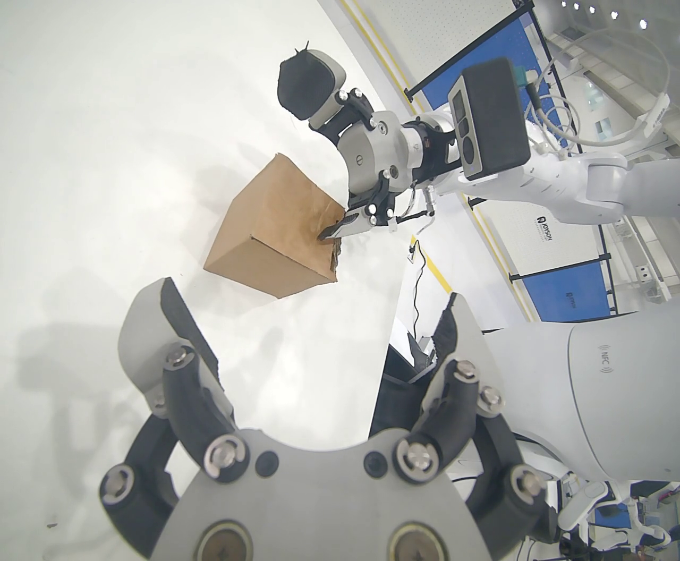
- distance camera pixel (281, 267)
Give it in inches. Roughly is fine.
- 8 in.
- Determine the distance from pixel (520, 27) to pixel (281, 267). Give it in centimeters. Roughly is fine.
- 290 cm.
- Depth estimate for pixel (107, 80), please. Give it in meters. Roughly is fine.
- 0.18 m.
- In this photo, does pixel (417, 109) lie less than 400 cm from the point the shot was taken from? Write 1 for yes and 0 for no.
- 1
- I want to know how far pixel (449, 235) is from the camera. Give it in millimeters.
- 2404 mm.
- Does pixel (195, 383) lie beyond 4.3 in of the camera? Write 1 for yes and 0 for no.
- 0
